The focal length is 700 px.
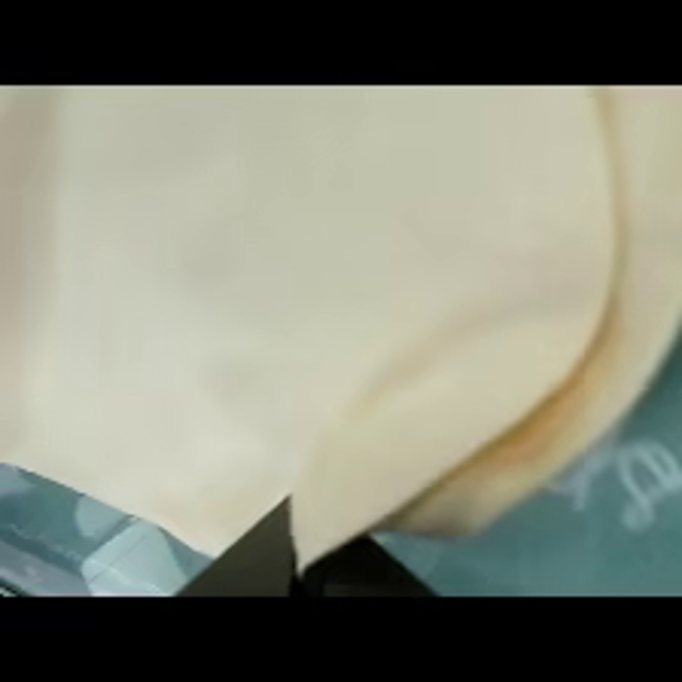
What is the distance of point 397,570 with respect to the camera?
0.467ft

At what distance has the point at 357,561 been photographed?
0.15m

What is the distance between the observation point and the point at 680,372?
0.14m

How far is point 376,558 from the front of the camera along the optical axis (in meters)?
0.15
